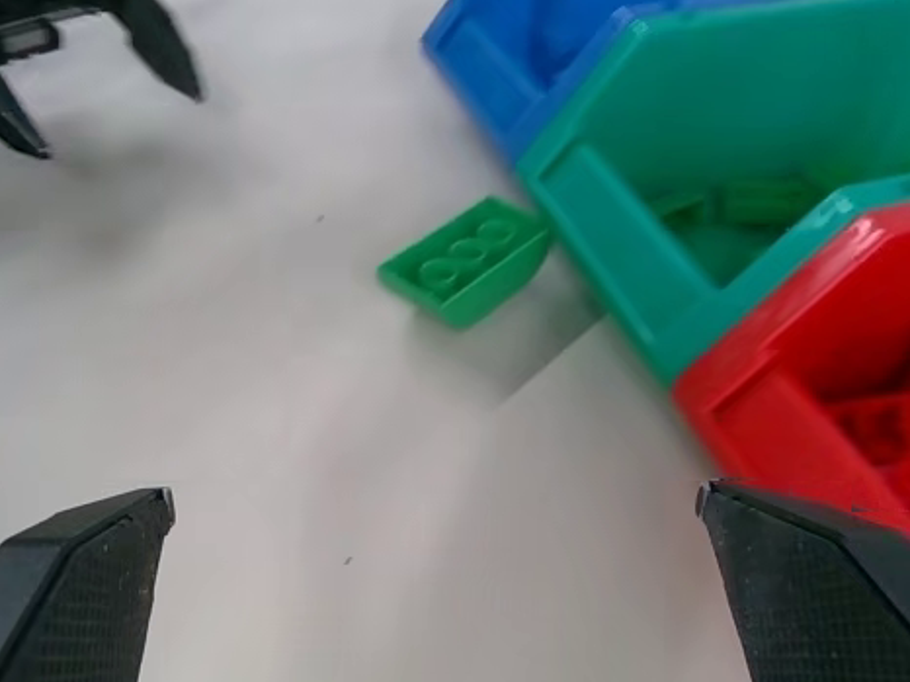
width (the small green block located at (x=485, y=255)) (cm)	3.5
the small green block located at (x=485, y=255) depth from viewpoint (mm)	266
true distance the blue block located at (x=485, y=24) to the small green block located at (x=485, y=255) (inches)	6.0
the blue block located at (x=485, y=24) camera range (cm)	35.0
